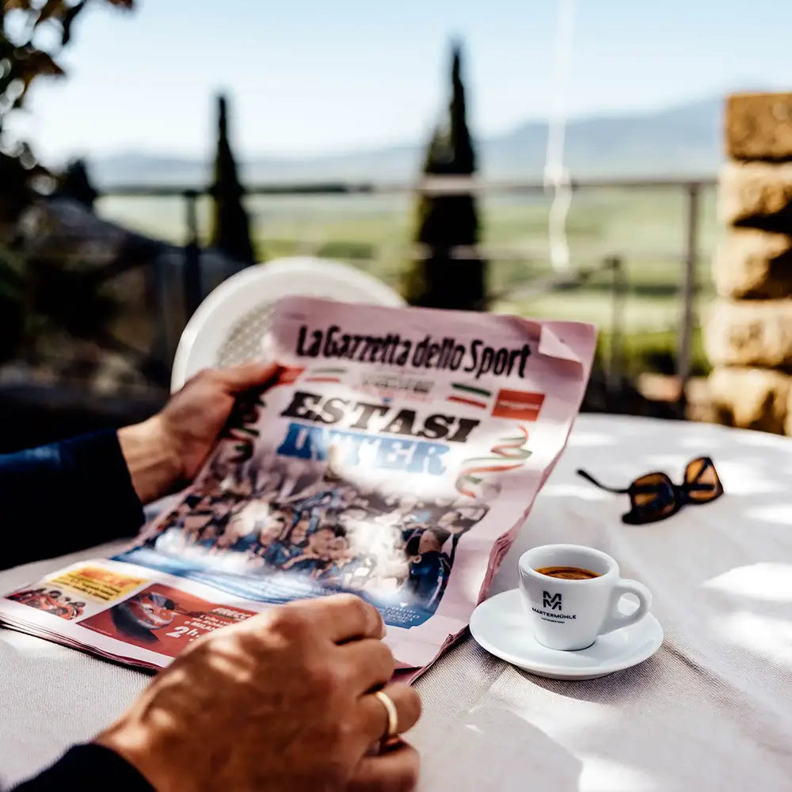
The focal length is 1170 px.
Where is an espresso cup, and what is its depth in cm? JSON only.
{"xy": [576, 596], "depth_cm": 72.9}
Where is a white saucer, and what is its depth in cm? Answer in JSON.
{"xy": [553, 663], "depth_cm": 72.4}
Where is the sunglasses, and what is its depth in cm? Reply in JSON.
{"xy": [666, 493], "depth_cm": 96.2}
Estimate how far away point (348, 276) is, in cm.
126.0
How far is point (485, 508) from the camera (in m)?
0.862
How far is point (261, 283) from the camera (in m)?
1.246
